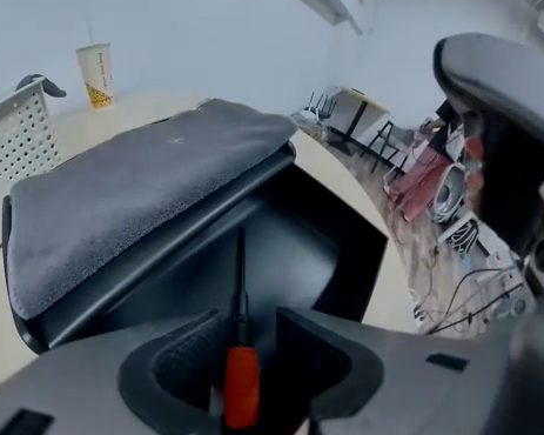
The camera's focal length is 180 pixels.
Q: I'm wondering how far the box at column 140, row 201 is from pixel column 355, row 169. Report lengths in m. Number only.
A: 2.11
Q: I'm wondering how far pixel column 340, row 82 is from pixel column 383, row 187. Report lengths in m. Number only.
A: 1.38
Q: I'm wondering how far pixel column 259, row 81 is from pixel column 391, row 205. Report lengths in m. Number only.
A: 1.68
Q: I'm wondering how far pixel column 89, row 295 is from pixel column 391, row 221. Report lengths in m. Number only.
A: 1.93
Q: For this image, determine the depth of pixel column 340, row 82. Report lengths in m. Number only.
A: 1.87
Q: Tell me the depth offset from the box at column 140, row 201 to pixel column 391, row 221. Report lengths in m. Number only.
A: 1.47
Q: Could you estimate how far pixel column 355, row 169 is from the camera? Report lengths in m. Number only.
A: 1.87
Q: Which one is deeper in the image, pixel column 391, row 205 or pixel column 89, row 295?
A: pixel column 391, row 205
